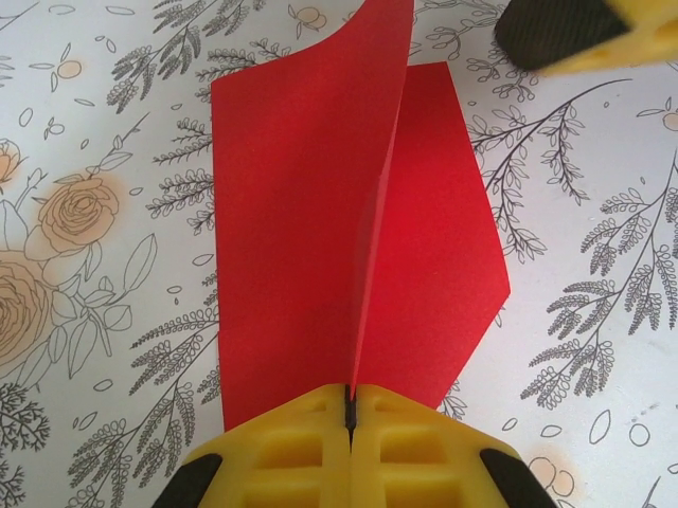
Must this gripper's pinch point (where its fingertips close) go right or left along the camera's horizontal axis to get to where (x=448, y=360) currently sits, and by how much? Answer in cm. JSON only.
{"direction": "right", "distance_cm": 3.1}

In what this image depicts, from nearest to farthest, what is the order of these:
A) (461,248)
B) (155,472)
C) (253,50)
(155,472) < (461,248) < (253,50)

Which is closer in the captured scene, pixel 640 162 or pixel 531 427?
pixel 531 427

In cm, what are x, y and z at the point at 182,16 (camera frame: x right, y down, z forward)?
(-6.8, -10.1, 17.4)

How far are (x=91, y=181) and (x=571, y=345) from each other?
172mm

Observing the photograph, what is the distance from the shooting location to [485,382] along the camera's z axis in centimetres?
12.5

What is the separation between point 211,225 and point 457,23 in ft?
0.435

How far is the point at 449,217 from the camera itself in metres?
0.142

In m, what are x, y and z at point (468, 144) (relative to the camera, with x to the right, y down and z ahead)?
(0.047, -0.041, 0.153)

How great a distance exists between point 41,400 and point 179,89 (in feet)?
0.387

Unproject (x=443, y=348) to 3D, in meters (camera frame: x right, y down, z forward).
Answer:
(0.031, 0.029, 0.128)

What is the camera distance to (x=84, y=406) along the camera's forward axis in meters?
0.121

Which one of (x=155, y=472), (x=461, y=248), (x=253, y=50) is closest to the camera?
(x=155, y=472)

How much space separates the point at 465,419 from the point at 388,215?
2.70 inches

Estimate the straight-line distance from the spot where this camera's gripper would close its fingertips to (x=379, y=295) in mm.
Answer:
45

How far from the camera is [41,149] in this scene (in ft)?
0.495

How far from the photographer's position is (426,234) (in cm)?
14.0

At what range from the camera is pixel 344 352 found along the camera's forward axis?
0.413ft

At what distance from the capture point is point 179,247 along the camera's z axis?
0.139 meters

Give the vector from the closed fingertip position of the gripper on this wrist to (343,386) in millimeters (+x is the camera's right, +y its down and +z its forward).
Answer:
(-2, -6, -6)

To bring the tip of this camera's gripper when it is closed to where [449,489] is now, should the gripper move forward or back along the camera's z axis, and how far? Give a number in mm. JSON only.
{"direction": "back", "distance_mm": 35}

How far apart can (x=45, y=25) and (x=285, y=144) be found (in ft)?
0.391

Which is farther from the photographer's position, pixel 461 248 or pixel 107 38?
pixel 107 38

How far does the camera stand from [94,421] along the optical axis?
0.394 feet

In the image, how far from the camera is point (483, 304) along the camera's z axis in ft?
0.435

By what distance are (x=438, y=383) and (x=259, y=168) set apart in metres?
0.094
